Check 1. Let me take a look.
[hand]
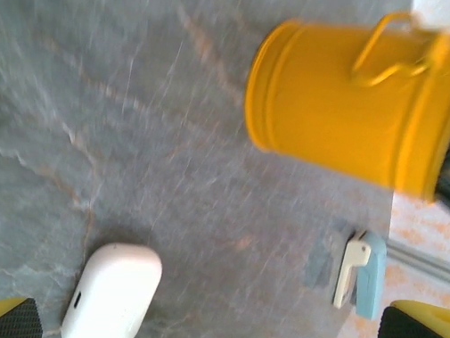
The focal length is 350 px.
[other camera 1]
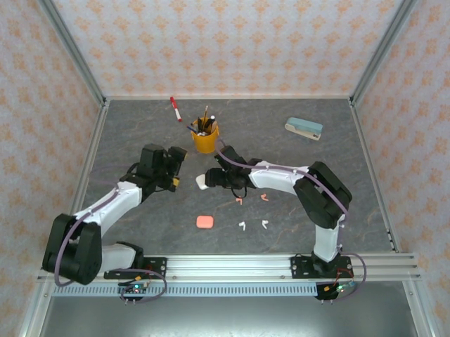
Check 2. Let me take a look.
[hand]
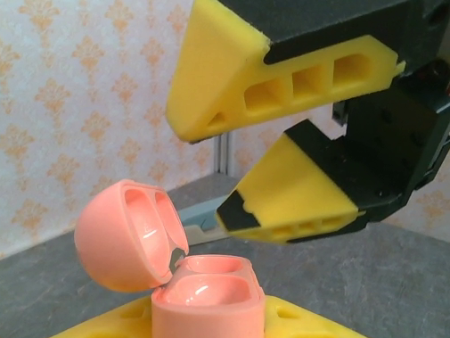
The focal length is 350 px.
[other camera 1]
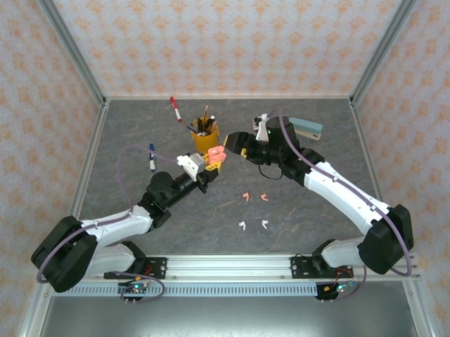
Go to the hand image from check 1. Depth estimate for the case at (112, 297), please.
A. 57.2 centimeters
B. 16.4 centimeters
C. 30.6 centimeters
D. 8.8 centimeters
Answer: B.
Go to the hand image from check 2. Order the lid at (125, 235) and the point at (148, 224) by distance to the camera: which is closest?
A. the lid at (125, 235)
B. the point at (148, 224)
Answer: A.
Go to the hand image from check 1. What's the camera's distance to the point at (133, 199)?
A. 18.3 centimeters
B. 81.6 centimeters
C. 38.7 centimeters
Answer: A.
